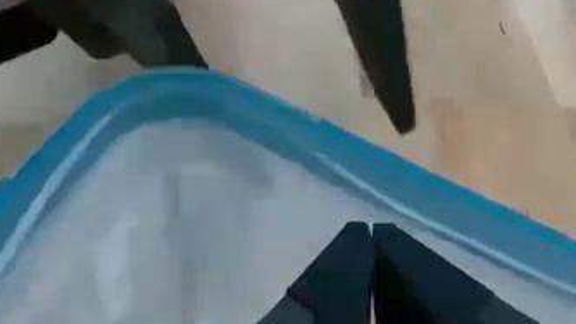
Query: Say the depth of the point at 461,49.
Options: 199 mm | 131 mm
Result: 199 mm
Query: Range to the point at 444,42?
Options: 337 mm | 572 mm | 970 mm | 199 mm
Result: 199 mm
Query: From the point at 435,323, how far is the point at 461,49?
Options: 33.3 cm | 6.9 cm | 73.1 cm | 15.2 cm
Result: 15.2 cm
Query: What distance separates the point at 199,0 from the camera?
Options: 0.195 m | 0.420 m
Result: 0.195 m
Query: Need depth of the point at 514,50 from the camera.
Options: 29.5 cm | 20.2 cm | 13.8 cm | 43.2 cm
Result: 20.2 cm
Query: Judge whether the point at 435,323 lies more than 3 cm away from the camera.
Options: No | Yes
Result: Yes
